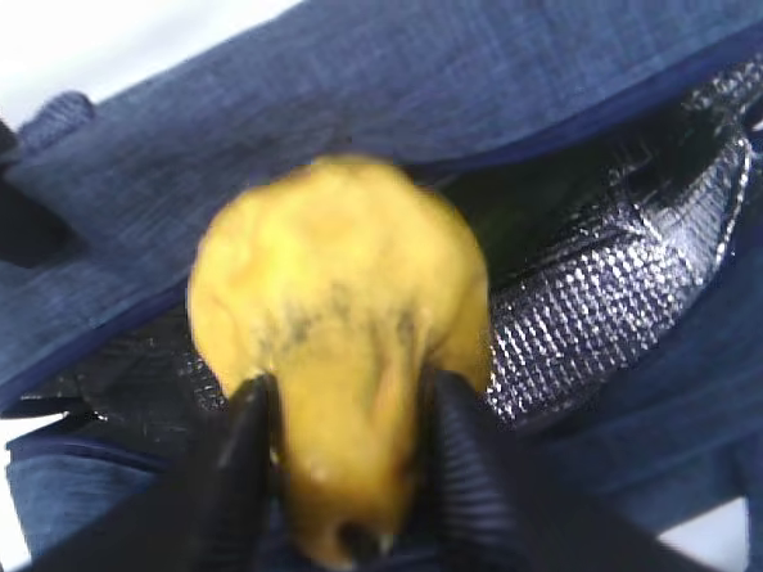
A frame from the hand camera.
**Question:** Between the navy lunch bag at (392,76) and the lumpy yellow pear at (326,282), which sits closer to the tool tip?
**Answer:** Between the navy lunch bag at (392,76) and the lumpy yellow pear at (326,282), the closer to the fingers is the lumpy yellow pear.

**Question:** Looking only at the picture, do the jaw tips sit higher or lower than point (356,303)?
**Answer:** The jaw tips are lower in the picture.

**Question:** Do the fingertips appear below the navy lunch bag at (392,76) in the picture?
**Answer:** Yes.

